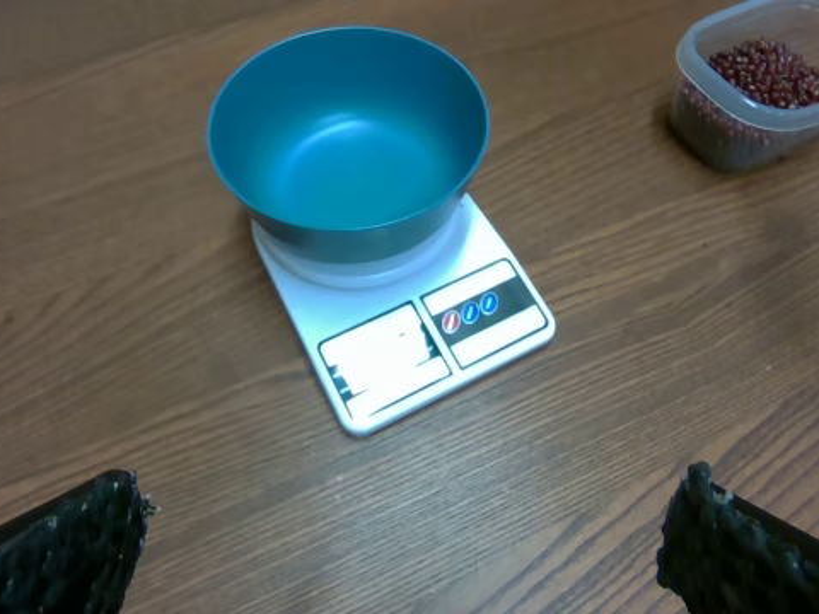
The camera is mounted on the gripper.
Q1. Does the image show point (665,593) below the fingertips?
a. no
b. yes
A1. b

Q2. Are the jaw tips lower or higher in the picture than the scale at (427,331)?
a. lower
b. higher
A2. a

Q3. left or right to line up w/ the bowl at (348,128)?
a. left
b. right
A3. a

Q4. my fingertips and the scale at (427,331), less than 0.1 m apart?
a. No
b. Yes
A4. a

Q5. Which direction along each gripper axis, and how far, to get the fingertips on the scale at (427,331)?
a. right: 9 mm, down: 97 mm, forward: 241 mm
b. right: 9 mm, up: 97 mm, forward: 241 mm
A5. a

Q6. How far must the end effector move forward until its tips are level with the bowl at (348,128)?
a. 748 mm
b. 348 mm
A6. b

